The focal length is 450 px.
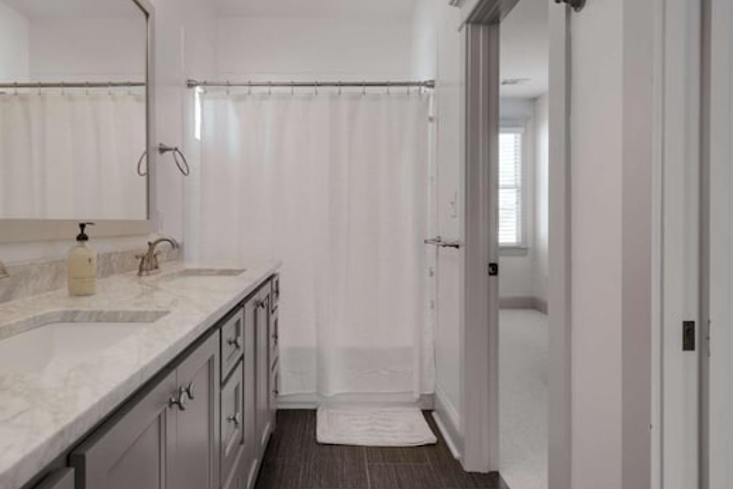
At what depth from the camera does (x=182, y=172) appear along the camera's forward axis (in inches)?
91.7

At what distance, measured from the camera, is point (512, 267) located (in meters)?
5.96

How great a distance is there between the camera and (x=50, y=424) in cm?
45

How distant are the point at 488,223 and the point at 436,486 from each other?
113 cm

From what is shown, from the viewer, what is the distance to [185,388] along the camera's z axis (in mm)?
870

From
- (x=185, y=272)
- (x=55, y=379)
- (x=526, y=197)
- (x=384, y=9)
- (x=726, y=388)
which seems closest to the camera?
(x=55, y=379)

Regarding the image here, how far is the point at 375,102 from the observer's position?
2.67 meters

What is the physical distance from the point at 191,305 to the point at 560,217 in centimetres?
96

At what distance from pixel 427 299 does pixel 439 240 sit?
458mm

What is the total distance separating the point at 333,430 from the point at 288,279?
872 millimetres

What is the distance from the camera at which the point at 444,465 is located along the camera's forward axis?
2071 mm

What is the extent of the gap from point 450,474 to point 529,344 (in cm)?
251

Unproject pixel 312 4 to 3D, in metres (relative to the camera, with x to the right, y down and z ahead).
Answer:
(-0.37, -1.60, 3.03)

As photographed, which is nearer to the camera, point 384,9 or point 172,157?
point 172,157

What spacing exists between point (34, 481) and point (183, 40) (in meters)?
2.51

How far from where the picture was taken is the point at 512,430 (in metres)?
2.44

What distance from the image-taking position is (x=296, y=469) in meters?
1.99

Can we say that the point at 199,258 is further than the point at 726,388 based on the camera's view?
Yes

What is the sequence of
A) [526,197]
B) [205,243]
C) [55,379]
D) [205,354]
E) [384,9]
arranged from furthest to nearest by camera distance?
[526,197] → [384,9] → [205,243] → [205,354] → [55,379]

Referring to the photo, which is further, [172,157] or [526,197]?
[526,197]

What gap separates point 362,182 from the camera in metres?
2.68

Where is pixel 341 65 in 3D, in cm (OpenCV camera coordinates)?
(-18, -128, 325)

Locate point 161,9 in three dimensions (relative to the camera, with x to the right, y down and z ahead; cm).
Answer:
(-99, -114, 214)
